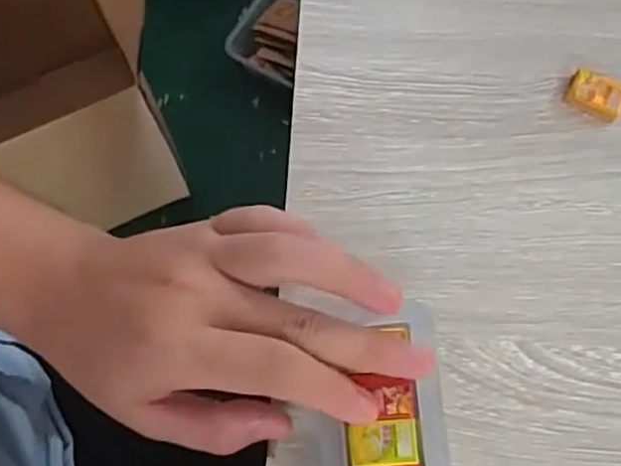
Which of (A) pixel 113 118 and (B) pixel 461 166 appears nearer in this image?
(B) pixel 461 166

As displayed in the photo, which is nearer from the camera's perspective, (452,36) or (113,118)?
(452,36)

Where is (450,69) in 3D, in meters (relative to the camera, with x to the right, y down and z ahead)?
(0.070, -0.082, 0.336)

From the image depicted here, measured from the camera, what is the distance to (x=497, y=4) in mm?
348

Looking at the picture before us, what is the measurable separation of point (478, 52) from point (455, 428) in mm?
182

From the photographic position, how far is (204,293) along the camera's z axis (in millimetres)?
258

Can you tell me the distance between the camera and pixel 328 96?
0.330 m

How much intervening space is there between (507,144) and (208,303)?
0.163 m

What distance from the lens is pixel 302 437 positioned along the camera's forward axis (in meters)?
0.280

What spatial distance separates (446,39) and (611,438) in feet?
0.658

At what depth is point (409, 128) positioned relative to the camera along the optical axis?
326mm

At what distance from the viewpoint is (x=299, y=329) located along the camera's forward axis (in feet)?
0.844

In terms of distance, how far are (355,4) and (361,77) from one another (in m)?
0.043

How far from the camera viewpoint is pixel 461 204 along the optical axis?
1.030ft

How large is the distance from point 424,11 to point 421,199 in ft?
0.338

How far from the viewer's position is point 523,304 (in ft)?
0.983

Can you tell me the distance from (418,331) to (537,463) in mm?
73

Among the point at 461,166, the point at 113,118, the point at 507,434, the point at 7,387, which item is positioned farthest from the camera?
the point at 113,118

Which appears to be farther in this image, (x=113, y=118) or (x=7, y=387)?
(x=113, y=118)

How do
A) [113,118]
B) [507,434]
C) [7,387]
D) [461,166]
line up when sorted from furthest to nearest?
[113,118] → [7,387] → [461,166] → [507,434]

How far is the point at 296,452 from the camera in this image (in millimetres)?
278

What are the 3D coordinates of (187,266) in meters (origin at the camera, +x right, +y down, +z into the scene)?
(-0.047, 0.013, 0.265)

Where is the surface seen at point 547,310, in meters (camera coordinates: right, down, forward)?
(0.105, 0.034, 0.299)
